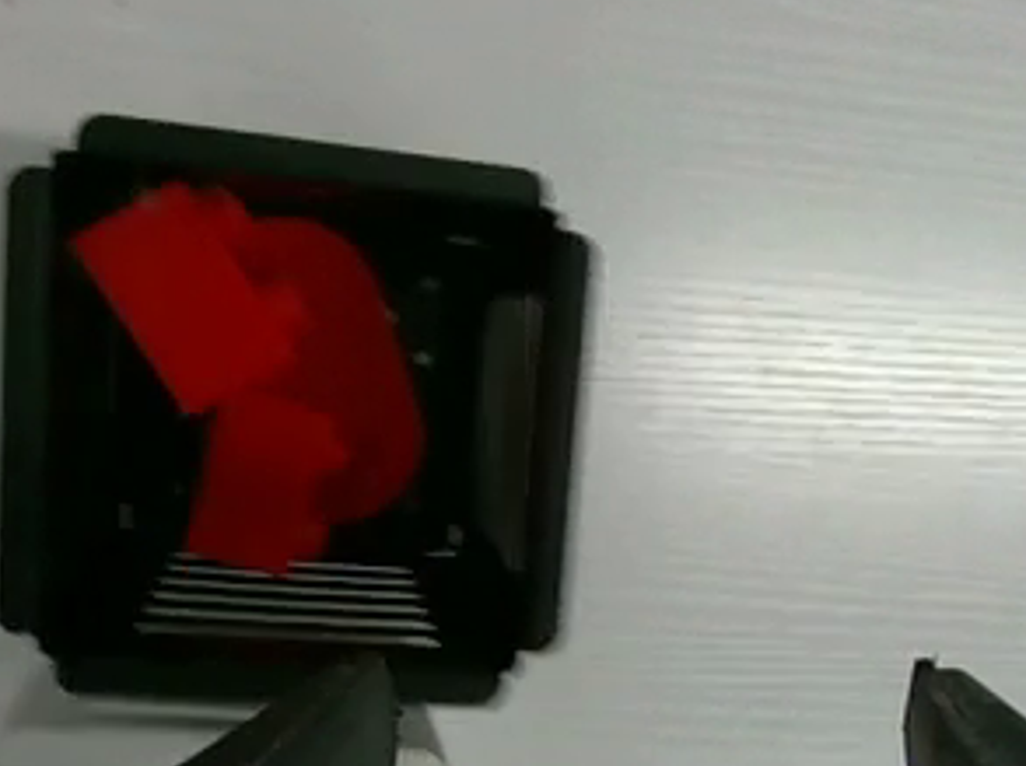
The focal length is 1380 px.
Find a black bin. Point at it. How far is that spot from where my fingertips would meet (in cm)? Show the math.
Where the fingertips would meet: pixel (644, 697), depth ≈ 14.9 cm
Black bin: pixel (449, 585), depth ≈ 27.3 cm
Forward = object depth - fingertip depth = 27.3 - 14.9 = 12.4 cm
Right of the fingertips ≈ -4.4 cm
Down from the fingertips ≈ -0.7 cm
Straight-line distance = √(forward² + right² + down²) = √(12.4² + (-4.4)² + (-0.7)²) = 13.2 cm
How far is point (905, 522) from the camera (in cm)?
35.7
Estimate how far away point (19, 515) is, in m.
0.20
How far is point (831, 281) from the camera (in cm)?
34.1
